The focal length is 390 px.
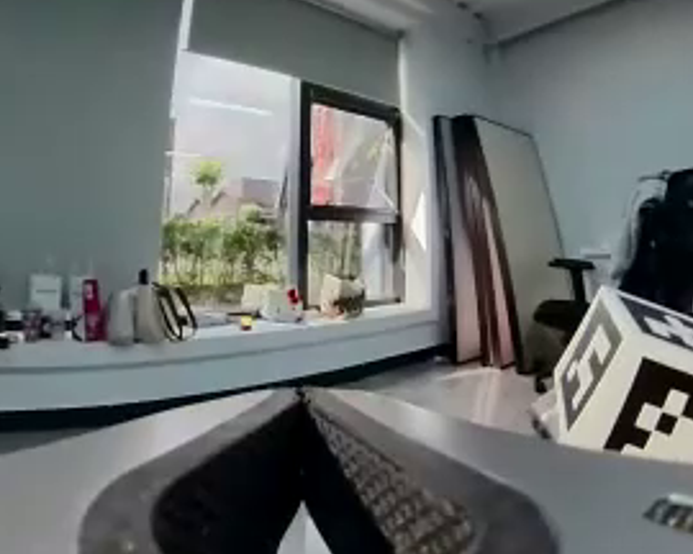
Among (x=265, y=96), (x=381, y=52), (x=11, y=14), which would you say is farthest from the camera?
(x=381, y=52)

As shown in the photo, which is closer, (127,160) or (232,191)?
(127,160)

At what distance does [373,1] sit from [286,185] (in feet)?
5.41

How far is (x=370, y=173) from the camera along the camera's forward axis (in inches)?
118.29

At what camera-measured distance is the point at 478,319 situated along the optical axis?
2.85m

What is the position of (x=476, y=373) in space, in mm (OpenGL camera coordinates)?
(905, -685, -2703)

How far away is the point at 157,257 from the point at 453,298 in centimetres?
210.3

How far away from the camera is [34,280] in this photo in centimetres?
151.7

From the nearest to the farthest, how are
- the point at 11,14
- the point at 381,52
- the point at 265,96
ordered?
1. the point at 11,14
2. the point at 265,96
3. the point at 381,52

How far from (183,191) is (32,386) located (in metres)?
1.30

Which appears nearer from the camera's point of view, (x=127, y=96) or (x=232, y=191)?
(x=127, y=96)

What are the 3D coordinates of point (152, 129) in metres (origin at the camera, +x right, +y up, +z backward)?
(-1.073, 0.799, -1.867)

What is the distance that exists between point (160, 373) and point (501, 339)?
2.20 metres

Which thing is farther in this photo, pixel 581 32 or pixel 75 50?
pixel 581 32

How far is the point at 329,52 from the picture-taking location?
2591 millimetres

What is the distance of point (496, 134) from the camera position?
115.84 inches

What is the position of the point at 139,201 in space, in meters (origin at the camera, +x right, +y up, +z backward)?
(-1.107, 0.383, -1.867)

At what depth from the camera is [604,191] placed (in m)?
2.86

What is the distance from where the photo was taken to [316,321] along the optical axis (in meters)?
2.45

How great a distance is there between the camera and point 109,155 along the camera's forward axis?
1732 millimetres

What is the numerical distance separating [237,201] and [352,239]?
98.6 cm

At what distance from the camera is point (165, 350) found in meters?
1.80

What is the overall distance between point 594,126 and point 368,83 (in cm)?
195.6
